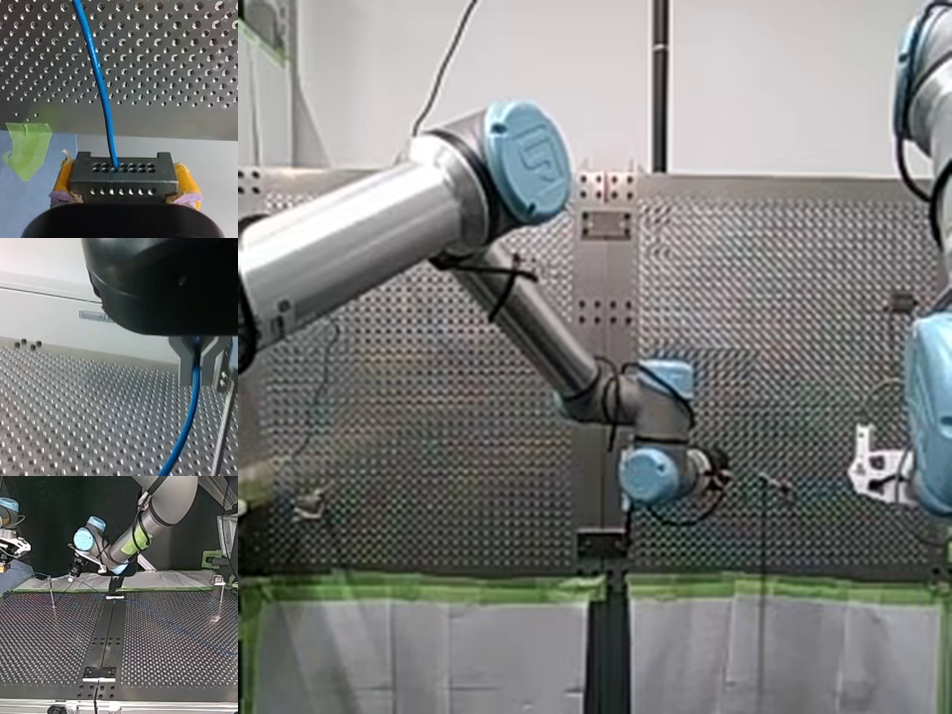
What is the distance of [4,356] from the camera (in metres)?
0.617

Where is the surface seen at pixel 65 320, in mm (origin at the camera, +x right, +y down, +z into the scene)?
(-172, -119, 1174)

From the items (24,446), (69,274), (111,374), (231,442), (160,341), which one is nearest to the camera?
(24,446)

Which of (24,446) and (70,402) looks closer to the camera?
(24,446)

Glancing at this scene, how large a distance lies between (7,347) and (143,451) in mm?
392

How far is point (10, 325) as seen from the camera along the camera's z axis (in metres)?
1.209

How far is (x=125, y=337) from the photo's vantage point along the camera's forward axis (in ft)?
3.800

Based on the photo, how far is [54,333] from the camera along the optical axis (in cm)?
119.3

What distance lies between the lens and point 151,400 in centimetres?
50.0

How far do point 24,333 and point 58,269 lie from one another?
0.338 m

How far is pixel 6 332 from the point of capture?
1.218 m

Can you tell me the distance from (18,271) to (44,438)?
3.850ft

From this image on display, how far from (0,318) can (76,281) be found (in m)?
0.342

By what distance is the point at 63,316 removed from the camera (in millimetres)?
1172

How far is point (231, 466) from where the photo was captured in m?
0.354

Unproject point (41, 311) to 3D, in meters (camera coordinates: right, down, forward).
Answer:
(-0.251, -0.147, 1.180)

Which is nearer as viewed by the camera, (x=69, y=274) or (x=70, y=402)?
(x=70, y=402)

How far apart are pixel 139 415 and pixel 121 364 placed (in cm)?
20.1

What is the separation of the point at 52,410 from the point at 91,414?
0.049m

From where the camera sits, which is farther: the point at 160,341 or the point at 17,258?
the point at 17,258

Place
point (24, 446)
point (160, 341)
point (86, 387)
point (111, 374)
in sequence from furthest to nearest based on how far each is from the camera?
point (160, 341)
point (111, 374)
point (86, 387)
point (24, 446)

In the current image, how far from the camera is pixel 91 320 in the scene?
3.808 ft

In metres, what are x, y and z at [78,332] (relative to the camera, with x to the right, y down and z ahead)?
(-0.133, -0.082, 1.178)
